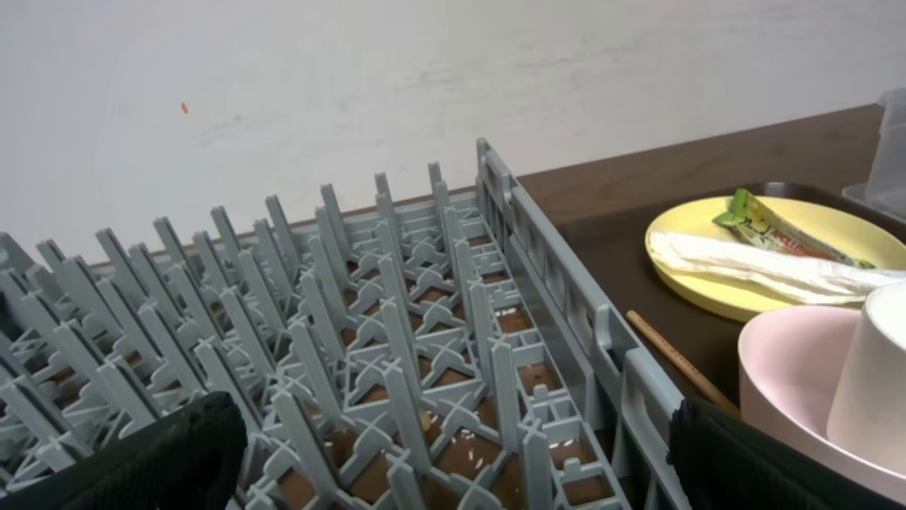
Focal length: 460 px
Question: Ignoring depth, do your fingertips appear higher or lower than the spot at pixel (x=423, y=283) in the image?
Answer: lower

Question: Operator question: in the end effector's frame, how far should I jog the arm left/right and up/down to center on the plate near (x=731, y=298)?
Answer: right by 21.0 cm, then down by 11.1 cm

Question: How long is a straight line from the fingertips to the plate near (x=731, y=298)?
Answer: 33.0 cm

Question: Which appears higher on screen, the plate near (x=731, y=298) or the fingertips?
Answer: the plate near (x=731, y=298)

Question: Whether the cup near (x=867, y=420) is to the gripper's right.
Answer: yes

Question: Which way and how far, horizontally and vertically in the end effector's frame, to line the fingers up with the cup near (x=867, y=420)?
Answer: right by 18.7 cm, then down by 8.5 cm

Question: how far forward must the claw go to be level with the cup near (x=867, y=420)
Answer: 8.2 cm

